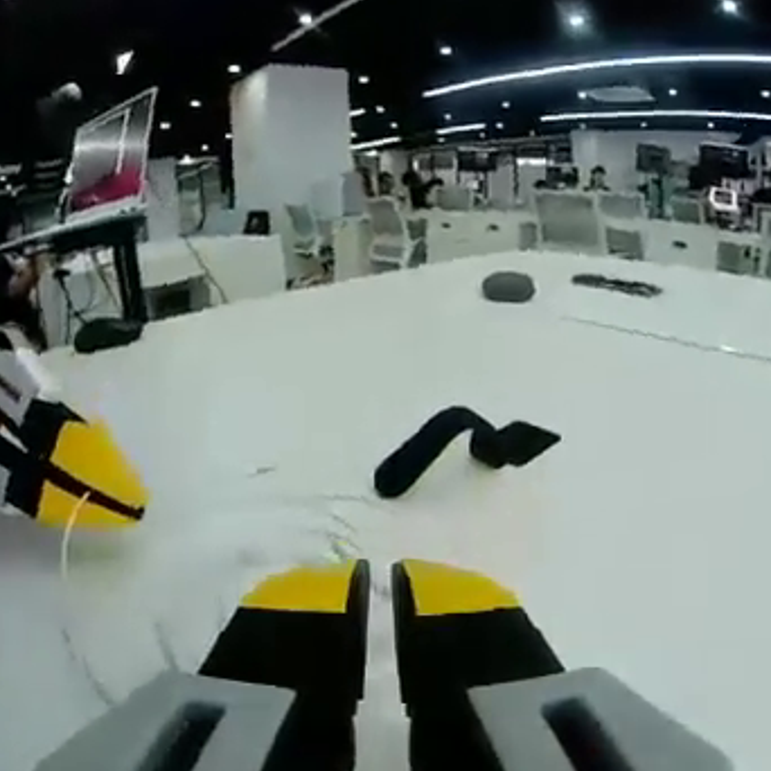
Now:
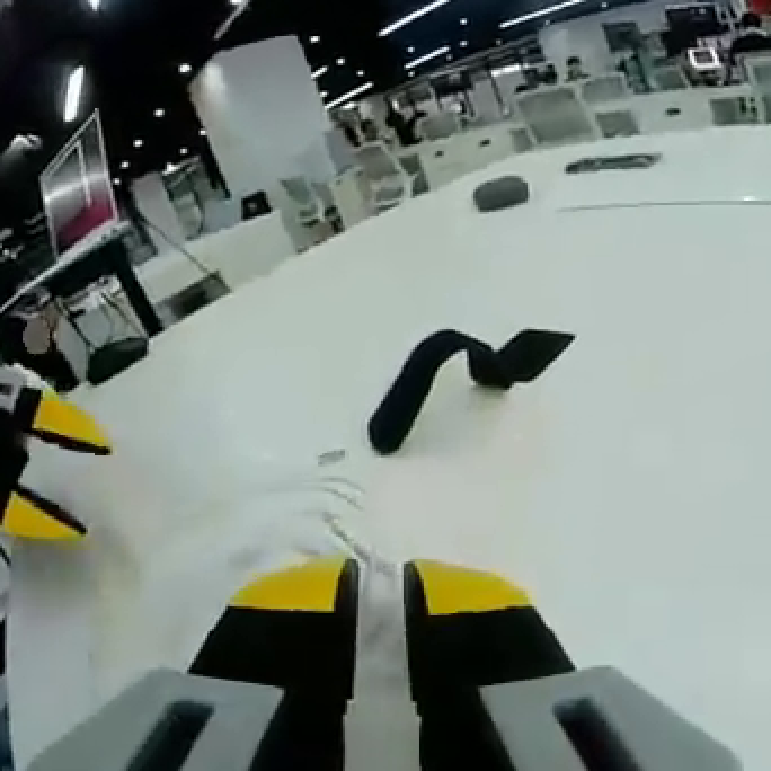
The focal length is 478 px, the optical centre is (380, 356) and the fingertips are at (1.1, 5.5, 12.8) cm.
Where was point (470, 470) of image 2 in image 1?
[463, 528]
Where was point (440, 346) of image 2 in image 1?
[453, 421]
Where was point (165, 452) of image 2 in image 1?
[157, 444]
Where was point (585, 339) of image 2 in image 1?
[569, 441]
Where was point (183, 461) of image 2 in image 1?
[176, 458]
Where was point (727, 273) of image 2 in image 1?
[702, 414]
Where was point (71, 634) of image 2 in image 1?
[44, 609]
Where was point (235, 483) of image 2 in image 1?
[233, 491]
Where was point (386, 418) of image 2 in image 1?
[393, 470]
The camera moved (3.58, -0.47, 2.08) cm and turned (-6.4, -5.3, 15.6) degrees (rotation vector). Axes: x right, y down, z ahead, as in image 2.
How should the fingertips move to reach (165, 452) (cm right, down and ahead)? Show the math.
Same point in image 1: (157, 444)
Lens distortion: noticeable, but triangulation still works here
Corrected for the turn = (157, 444) rotated by (6.4, 5.3, -15.6) degrees = (235, 436)
Parallax in x = 235 - 165 = 70 px
Pixels from centre = 235 - 380 = -145 px
Depth = (focal length * move right - pixels from centre * move ahead) / parallax = (478 * 3.58 - (-145) * 2.08) / 70 = (1711.24 - (-301.6)) / 70 = 2012.84 / 70 = 28.8 cm
Right of the camera ≈ -14.1 cm
Down from the camera ≈ 6.3 cm
From the fingertips = (right, down, depth) - fingertips = (-14.1, 6.3, 28.8) - (1.1, 5.5, 12.8) = (-15.2, 0.8, 16.0) cm
Would closing now pinch that exact spot? no
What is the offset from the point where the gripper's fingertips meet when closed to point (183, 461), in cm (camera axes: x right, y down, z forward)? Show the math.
Same point in image 1: (176, 458)
Lens distortion: noticeable, but triangulation still works here
Corrected for the turn = (176, 458) rotated by (6.4, 5.3, -15.6) degrees = (255, 444)
Parallax in x = 255 - 183 = 72 px
Pixels from centre = 255 - 380 = -125 px
Depth = (focal length * move right - pixels from centre * move ahead) / parallax = (478 * 3.58 - (-125) * 2.08) / 72 = (1711.24 - (-260)) / 72 = 1971.24 / 72 = 27.4 cm
Right of the camera ≈ -12.2 cm
Down from the camera ≈ 6.5 cm
From the fingertips = (right, down, depth) - fingertips = (-12.2, 6.5, 27.4) - (1.1, 5.5, 12.8) = (-13.3, 1.0, 14.6) cm
Would closing now pinch that exact spot? no
